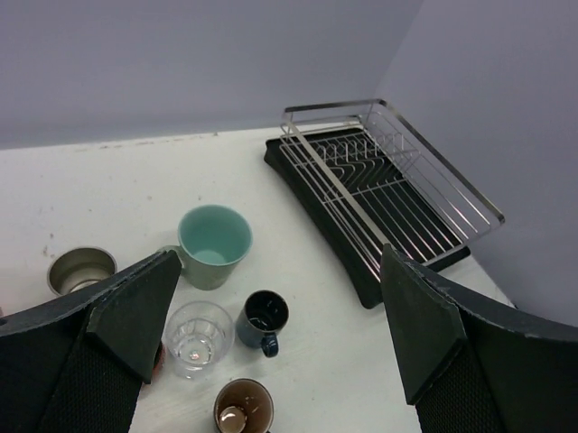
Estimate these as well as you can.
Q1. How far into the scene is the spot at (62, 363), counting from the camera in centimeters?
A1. approximately 7.8 centimeters

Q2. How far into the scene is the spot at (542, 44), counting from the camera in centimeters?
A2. approximately 66.1 centimeters

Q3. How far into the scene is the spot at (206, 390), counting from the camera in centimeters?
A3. approximately 47.2 centimeters

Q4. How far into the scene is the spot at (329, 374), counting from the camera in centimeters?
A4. approximately 53.7 centimeters

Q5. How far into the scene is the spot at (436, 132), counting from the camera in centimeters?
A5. approximately 88.3 centimeters

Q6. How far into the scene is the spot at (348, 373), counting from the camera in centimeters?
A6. approximately 54.6 centimeters

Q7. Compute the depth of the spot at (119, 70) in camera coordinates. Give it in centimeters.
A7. approximately 62.6 centimeters

